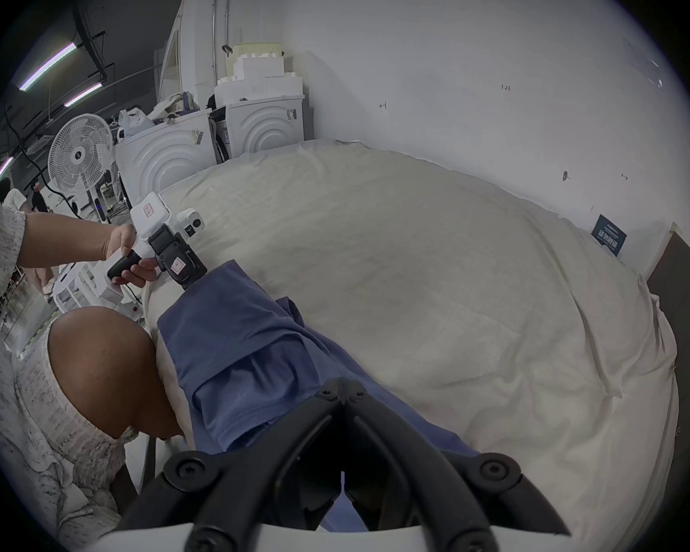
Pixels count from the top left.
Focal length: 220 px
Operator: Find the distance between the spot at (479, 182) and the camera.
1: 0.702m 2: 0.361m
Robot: 1
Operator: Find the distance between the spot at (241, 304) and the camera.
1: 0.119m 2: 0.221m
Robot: 2
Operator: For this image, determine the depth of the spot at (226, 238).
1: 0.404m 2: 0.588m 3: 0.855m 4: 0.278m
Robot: 1
